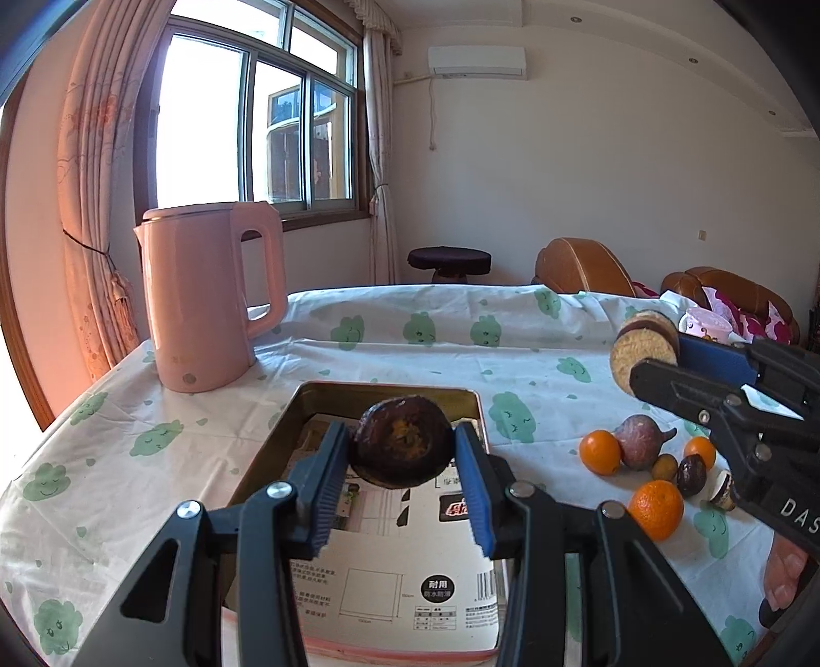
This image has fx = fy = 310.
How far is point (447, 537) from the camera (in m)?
0.17
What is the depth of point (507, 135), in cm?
193.6
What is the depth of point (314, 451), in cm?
24.2
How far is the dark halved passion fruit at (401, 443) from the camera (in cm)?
11.9
